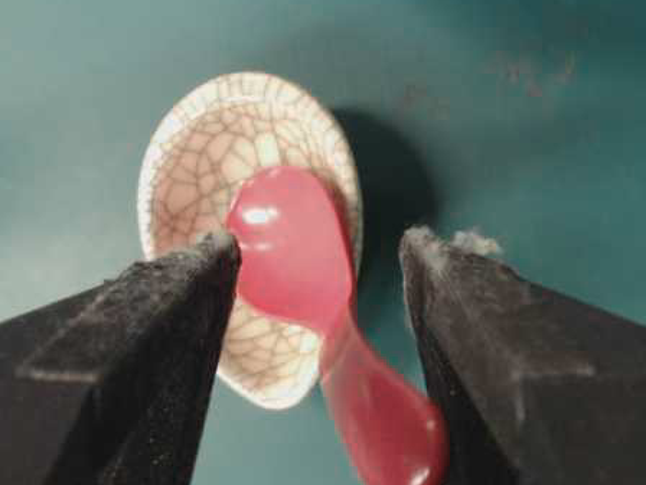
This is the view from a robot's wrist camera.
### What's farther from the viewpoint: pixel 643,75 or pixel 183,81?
Pixel 183,81

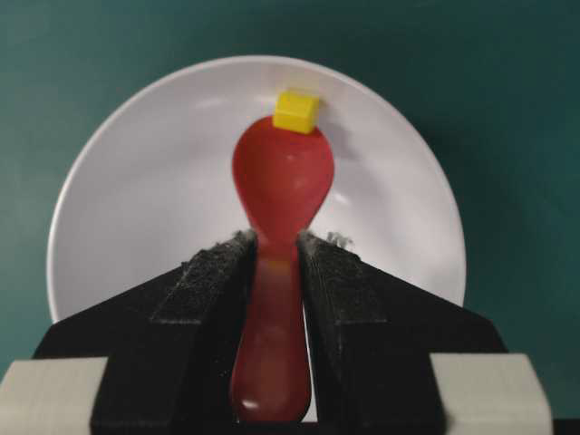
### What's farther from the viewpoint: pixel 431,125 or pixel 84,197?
Pixel 431,125

